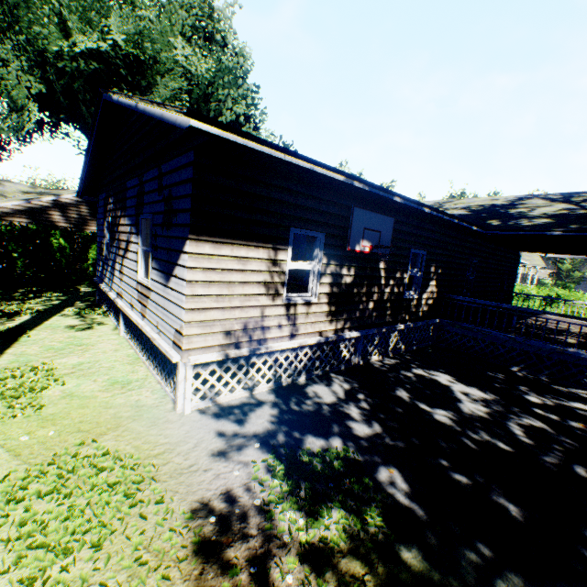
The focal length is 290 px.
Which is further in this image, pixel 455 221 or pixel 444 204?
pixel 444 204

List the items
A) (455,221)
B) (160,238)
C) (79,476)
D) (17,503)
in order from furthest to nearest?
(455,221), (160,238), (79,476), (17,503)

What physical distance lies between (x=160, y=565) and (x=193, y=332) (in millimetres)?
3033

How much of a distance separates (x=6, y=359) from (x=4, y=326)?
10.0 feet

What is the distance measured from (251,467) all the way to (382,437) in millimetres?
2405

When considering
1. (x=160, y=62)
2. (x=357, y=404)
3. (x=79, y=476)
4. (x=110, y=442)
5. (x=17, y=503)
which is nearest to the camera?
(x=17, y=503)

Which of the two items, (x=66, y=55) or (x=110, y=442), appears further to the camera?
(x=66, y=55)

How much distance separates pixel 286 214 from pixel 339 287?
245 cm

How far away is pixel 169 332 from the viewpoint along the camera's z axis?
5547mm

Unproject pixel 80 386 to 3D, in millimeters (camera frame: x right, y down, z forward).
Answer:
(-4223, 1844, 5812)

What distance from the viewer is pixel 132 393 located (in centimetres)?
578

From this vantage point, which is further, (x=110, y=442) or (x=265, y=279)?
(x=265, y=279)

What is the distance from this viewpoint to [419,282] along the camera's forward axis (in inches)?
398

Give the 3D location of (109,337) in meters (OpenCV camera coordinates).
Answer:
(-5.47, 1.30, 8.73)

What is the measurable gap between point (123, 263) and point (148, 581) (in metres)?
7.74

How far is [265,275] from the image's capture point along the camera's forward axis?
587 centimetres

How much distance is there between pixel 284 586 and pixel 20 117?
3151 cm

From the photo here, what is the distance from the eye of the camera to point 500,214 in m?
11.2

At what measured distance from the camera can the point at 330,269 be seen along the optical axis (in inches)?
278

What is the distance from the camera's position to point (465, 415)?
6.32 meters

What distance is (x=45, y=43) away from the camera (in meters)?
18.0

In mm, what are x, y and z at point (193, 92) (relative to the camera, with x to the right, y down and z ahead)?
(-8042, -16270, 23719)

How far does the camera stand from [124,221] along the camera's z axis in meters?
8.38
